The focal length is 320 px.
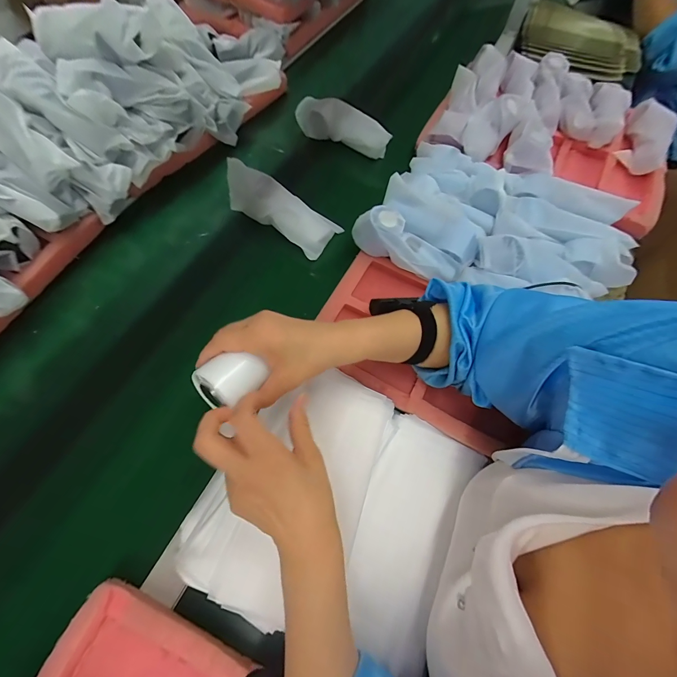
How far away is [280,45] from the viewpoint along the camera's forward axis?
2.372 ft

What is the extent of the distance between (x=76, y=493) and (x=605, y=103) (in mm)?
1133

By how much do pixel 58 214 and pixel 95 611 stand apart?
50.6cm

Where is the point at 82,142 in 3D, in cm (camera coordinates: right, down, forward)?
(-39.3, -30.1, 49.5)

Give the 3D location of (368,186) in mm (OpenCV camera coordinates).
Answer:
(67, -342, 725)

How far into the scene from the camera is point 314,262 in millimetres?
532

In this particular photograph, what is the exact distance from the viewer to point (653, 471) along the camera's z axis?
178 mm

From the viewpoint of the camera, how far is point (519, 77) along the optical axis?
2.340ft

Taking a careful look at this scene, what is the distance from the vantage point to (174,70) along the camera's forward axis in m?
0.564

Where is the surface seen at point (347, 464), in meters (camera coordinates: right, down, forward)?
(0.010, 0.141, 0.361)

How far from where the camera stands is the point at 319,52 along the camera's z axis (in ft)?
2.986

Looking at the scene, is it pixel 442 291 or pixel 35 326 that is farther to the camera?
pixel 35 326

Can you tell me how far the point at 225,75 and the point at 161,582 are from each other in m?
0.794

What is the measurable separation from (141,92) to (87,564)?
65.5 cm

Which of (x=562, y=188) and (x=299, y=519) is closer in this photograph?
(x=299, y=519)

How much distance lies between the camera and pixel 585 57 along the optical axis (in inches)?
32.70

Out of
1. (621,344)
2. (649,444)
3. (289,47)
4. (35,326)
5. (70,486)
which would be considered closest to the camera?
(649,444)

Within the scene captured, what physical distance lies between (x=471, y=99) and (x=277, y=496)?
71.9 centimetres

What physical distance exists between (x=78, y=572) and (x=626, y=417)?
0.540 meters

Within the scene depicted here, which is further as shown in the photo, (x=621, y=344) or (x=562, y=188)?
(x=562, y=188)

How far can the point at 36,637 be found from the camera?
318mm

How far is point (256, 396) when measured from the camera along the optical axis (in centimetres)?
28.8

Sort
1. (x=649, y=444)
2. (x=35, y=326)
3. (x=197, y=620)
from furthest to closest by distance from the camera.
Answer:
(x=35, y=326) > (x=197, y=620) > (x=649, y=444)
